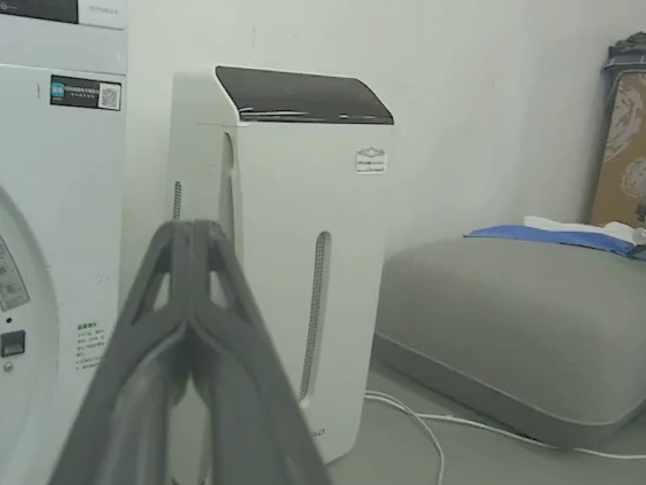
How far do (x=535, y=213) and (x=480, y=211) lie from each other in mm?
332

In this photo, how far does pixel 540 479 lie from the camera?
1259mm

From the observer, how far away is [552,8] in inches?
73.43

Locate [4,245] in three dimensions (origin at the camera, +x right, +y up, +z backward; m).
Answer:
(-0.267, -0.005, -0.429)

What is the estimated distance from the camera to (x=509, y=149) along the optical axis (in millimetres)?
1887

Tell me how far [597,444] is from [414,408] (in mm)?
377

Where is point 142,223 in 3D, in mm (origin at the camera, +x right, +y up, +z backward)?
(-340, 35, -1017)

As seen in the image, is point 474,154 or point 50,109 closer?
point 50,109

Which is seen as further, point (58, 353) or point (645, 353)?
point (645, 353)

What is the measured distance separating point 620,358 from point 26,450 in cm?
115.8

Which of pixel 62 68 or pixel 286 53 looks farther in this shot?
pixel 286 53

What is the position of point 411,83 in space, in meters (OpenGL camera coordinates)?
(0.221, 0.413, -1.501)

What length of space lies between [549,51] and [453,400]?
45.17 inches

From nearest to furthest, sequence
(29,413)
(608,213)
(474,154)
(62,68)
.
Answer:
(62,68), (29,413), (474,154), (608,213)

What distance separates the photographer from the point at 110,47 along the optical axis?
440mm

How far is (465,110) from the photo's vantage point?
168.5 cm

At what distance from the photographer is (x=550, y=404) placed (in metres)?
1.319

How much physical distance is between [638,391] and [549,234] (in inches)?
20.50

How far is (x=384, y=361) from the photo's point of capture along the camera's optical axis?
5.267 feet

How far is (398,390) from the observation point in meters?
1.531

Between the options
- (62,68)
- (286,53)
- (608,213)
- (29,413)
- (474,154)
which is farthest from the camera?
(608,213)

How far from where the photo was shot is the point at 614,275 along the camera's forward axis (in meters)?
1.480

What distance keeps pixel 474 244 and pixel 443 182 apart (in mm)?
195
